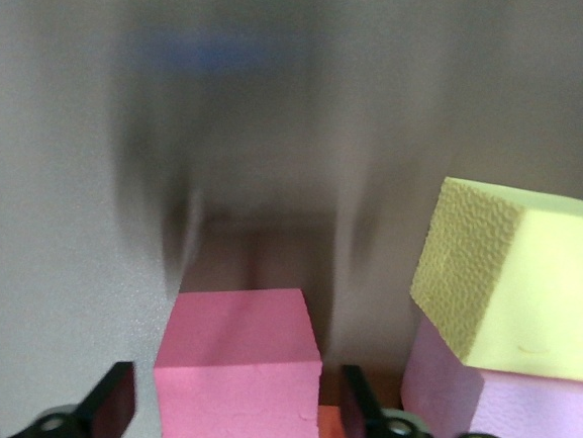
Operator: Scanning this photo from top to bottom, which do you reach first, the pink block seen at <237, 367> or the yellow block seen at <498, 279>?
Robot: the yellow block
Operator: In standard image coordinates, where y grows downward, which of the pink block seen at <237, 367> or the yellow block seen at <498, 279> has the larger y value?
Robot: the pink block
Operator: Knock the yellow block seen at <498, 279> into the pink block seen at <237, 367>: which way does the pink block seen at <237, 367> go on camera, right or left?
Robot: left
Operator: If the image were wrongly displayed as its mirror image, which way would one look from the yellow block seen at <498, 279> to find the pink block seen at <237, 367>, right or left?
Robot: right
